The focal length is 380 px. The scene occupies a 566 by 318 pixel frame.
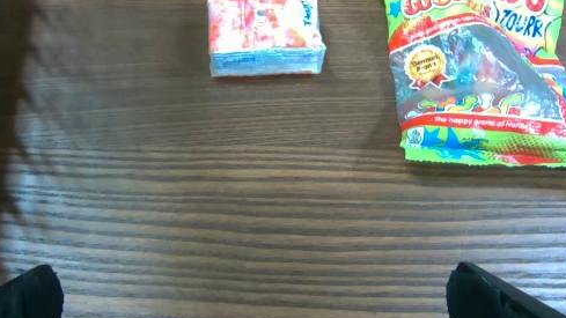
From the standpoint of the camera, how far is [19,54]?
0.246 m

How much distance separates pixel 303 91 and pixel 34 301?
204mm

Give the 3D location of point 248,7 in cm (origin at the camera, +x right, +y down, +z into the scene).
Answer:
(-2.3, -9.9, 24.1)

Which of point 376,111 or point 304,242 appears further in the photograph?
point 376,111

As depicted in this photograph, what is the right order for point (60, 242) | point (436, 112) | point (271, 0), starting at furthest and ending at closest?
point (271, 0)
point (436, 112)
point (60, 242)

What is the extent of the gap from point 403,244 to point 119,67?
0.214m

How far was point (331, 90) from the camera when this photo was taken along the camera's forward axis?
0.846 feet

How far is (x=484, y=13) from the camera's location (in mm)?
257

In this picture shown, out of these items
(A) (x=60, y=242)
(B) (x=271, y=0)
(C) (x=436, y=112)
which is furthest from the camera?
(B) (x=271, y=0)

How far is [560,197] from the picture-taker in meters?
0.241

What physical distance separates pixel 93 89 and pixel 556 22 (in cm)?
32.9

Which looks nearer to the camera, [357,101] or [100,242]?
[100,242]

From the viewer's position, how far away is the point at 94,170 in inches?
8.55

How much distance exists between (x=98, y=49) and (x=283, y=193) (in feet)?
0.543

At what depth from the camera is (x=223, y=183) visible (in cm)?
22.2

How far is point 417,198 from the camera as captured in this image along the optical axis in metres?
0.231

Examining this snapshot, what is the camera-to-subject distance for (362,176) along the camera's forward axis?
0.765 ft

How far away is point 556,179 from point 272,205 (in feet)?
0.590

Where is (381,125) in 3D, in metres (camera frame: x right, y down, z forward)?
(0.064, -0.022, 0.250)

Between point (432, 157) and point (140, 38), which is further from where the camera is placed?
point (140, 38)

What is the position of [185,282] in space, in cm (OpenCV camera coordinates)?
(-5.2, 6.6, 19.7)

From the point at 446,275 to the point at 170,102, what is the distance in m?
0.195

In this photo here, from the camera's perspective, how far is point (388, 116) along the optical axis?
25.4 centimetres
